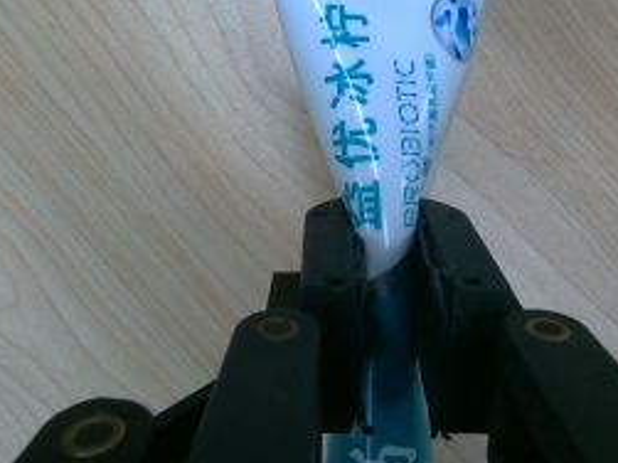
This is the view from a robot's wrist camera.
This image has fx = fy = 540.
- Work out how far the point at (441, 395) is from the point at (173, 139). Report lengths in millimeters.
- 105 millimeters.
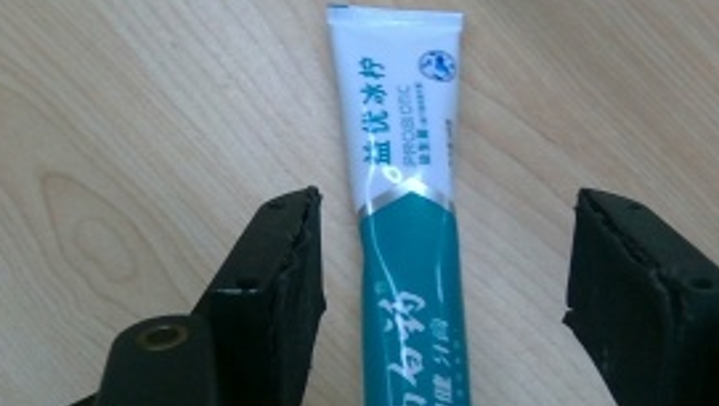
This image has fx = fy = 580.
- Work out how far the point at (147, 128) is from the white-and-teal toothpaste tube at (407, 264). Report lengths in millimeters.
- 98 millimeters.
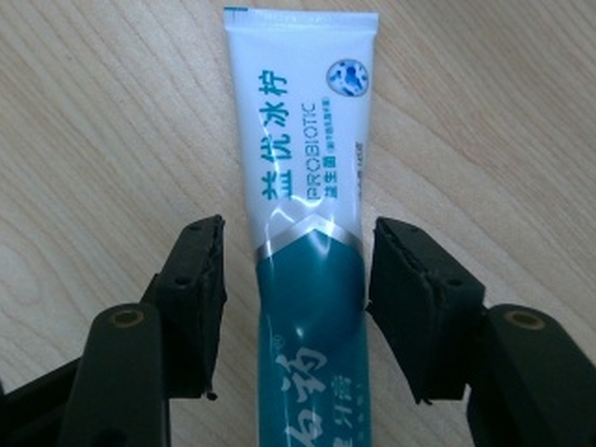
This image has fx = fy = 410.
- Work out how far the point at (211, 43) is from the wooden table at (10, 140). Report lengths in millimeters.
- 73 millimeters.
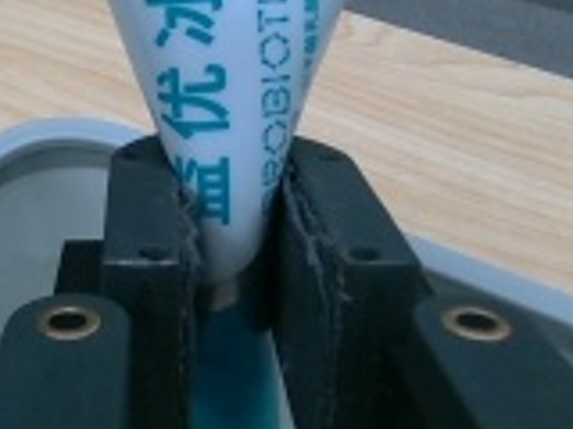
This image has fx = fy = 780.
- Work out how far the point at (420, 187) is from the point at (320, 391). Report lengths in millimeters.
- 233 millimeters.
